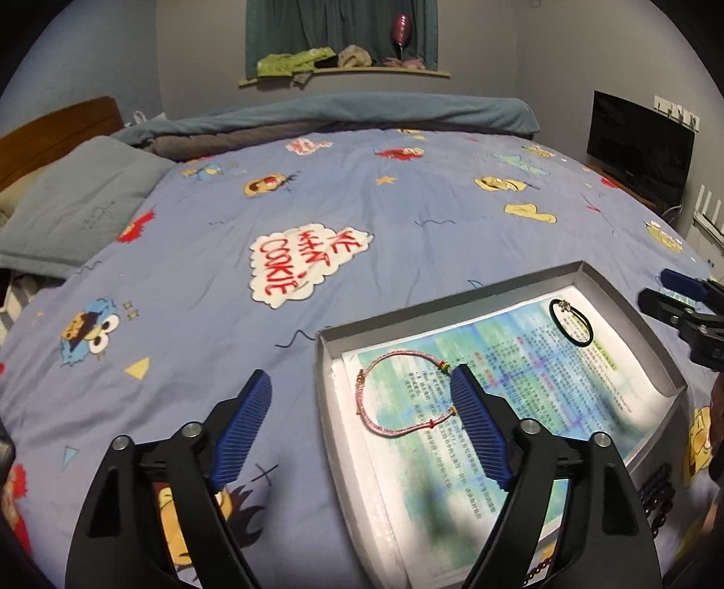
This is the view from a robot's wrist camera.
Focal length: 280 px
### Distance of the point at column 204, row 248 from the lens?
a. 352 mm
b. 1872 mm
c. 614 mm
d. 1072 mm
a. 352 mm

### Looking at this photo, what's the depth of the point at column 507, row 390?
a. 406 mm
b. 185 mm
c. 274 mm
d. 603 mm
b. 185 mm

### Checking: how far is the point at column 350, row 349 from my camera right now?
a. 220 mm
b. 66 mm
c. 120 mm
a. 220 mm

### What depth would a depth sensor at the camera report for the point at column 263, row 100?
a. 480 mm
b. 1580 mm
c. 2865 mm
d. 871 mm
b. 1580 mm

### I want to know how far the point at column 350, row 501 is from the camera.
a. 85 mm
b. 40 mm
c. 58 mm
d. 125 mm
d. 125 mm

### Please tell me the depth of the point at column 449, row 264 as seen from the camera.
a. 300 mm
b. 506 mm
a. 300 mm

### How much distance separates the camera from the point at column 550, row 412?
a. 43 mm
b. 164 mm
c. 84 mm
b. 164 mm

